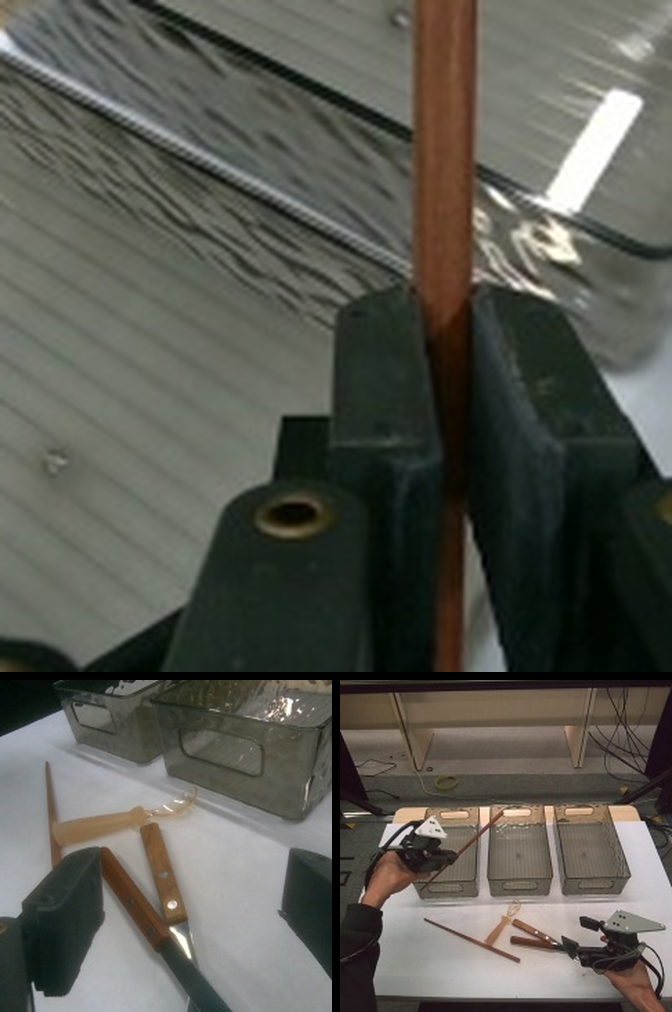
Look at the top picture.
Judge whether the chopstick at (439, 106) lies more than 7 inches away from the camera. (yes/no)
No
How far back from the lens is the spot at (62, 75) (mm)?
340 millimeters
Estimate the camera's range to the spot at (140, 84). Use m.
0.295 meters
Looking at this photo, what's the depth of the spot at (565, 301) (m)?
0.240 meters
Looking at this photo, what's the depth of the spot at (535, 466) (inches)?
3.0 inches
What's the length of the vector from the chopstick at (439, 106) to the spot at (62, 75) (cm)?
28.4 centimeters
